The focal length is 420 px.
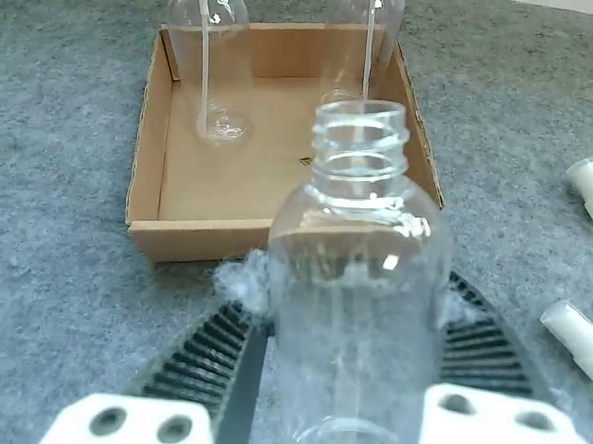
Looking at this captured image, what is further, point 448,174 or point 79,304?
point 448,174

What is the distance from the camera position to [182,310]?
22.2 cm

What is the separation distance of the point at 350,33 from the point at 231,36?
0.064 m

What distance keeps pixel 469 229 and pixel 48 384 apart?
0.241 m

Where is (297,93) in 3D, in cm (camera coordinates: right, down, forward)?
(0.1, -9.2, 30.2)

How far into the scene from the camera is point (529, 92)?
315 millimetres

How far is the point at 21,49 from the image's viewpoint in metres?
0.317

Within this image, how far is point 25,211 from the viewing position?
24.7cm

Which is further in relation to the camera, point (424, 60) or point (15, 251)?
point (424, 60)

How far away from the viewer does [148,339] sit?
0.214 m

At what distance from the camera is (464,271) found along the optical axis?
0.240 metres

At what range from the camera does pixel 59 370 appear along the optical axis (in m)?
0.204

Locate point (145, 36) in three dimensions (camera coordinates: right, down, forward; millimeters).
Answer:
(-118, -146, 331)

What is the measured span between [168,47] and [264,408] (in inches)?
9.19

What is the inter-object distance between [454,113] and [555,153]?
0.072 meters

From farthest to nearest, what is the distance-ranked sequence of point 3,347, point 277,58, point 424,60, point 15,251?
1. point 424,60
2. point 277,58
3. point 15,251
4. point 3,347

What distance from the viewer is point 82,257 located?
235mm

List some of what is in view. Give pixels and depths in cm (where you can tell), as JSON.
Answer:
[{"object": "cardboard box", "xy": [199, 239], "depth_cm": 20.9}, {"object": "uncapped bottle", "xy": [360, 177]}]
